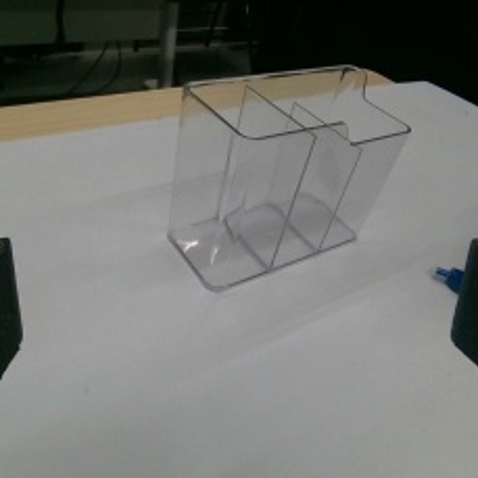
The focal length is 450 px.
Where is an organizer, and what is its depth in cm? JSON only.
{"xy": [289, 147], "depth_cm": 21.3}
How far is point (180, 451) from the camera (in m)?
0.19
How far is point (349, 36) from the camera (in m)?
1.28
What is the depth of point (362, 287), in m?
0.29
